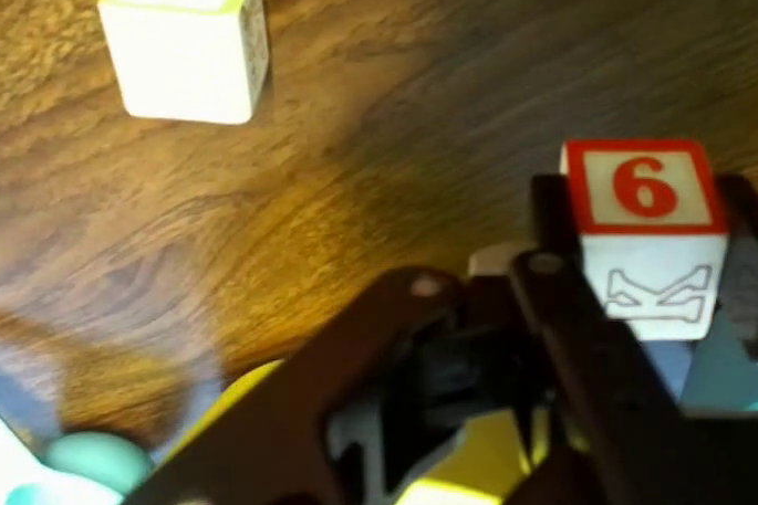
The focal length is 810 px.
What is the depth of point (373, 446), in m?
0.102
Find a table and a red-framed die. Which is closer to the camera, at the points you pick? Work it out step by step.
Table: at (52, 180), depth: about 24.8 cm
Red-framed die: at (649, 235), depth: about 15.2 cm
Depths: 15.2 < 24.8
Answer: red-framed die
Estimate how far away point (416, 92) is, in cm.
22.5
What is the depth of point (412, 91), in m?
0.225
